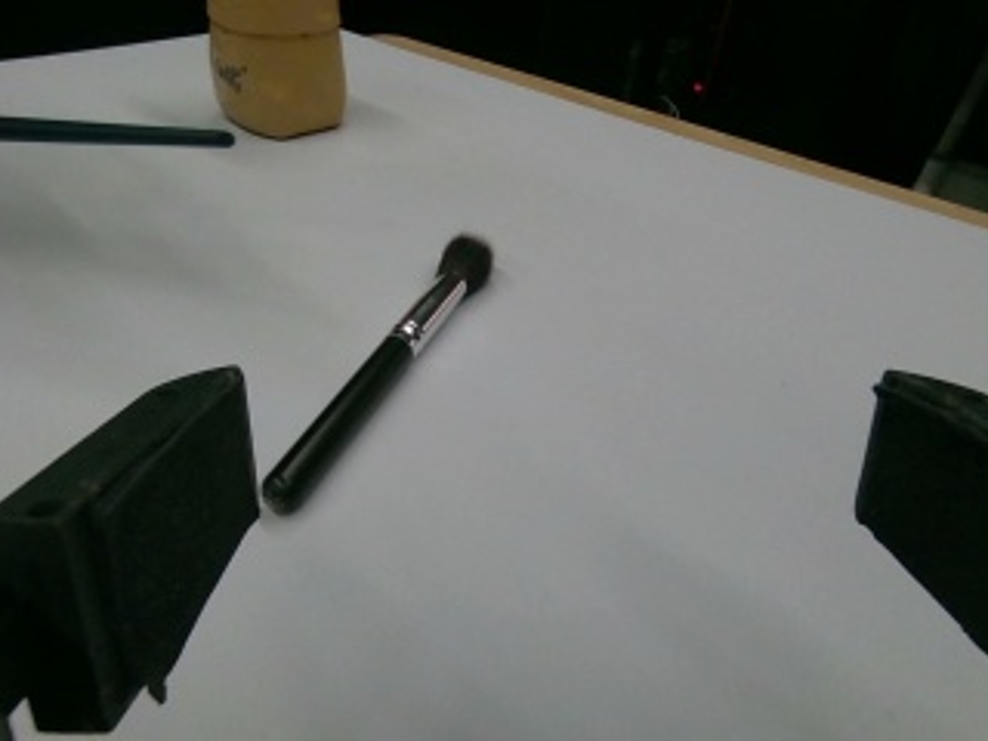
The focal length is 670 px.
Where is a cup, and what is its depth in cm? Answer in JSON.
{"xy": [276, 60], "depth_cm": 37.3}
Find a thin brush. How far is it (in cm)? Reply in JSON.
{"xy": [97, 134], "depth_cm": 22.0}
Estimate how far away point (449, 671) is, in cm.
14.9
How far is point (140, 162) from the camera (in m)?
0.36
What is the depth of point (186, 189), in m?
0.34
